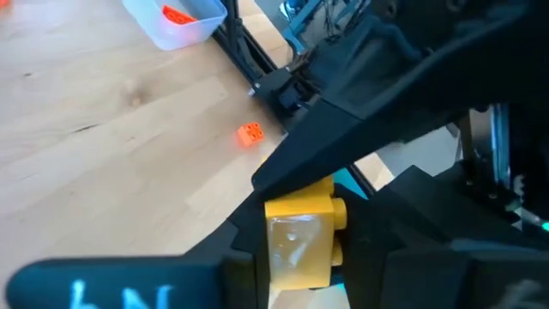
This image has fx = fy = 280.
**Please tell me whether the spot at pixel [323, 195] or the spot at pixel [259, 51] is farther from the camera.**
spot at pixel [259, 51]

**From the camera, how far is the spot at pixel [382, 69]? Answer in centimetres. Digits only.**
9.2

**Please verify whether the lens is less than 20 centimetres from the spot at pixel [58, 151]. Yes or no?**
no

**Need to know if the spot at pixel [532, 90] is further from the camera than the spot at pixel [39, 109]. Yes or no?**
no

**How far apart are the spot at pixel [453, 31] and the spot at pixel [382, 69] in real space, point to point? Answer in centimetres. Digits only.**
2.2

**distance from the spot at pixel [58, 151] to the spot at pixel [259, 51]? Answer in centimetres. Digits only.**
38.2

